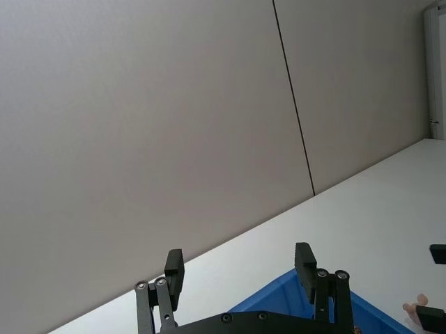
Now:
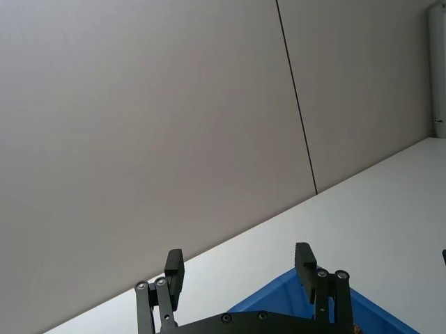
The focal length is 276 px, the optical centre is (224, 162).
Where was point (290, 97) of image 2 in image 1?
[289, 100]
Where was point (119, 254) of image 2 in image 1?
[121, 255]
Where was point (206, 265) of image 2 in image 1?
[207, 266]
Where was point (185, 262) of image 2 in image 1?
[186, 262]
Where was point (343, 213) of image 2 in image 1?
[342, 214]
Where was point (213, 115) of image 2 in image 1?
[213, 117]
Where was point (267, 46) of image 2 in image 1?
[266, 49]
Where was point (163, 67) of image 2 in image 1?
[164, 71]
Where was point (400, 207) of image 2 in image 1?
[397, 207]
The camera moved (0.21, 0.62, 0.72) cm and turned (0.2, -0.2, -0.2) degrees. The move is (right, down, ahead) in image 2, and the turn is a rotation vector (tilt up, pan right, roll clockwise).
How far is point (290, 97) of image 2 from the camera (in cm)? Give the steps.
In image 1: (289, 100)
Lens distortion: small
Corrected for the turn = (289, 100) rotated by (-0.2, 0.2, 0.2) degrees = (290, 101)
Disparity in y = 101 - 97 = 4 px, too small to triangulate
Estimated depth ~ 59.7 cm
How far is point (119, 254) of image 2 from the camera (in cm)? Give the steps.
In image 1: (121, 255)
Lens distortion: small
Corrected for the turn = (121, 255) rotated by (-0.2, 0.2, 0.2) degrees = (122, 256)
Disparity in x = 122 - 119 = 3 px, too small to triangulate
Estimated depth ~ 49.6 cm
